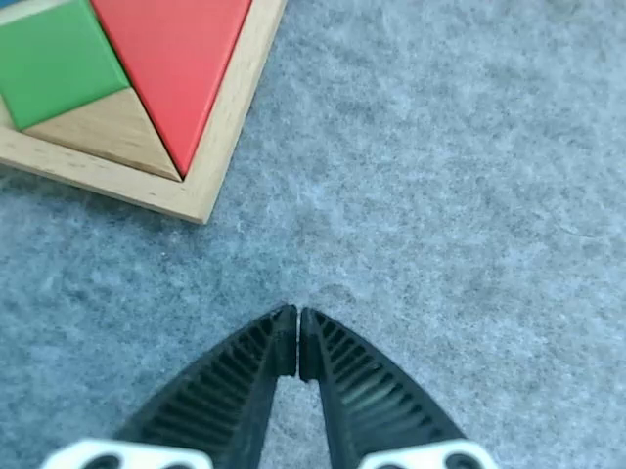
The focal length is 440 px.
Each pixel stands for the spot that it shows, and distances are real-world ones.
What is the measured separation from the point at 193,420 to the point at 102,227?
0.078 meters

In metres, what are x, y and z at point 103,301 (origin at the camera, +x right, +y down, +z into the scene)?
(-0.066, 0.020, 0.133)

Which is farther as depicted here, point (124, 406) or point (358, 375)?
point (124, 406)

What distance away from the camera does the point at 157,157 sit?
0.441 ft

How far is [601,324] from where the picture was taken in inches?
6.08

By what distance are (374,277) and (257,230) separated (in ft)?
0.136

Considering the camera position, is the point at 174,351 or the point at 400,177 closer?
the point at 174,351

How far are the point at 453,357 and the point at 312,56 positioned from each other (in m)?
0.116

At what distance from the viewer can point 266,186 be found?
14.7 centimetres

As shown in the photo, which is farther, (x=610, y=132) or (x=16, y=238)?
(x=610, y=132)

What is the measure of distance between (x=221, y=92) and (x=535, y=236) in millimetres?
119

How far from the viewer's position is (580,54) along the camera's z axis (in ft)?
0.581

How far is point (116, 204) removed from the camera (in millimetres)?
139

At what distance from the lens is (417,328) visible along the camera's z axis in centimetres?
14.6

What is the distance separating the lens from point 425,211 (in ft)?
0.505

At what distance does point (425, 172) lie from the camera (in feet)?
0.515

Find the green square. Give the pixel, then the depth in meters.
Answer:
(55, 59), 0.134 meters

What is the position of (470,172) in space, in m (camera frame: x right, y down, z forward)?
(0.053, -0.023, 0.160)
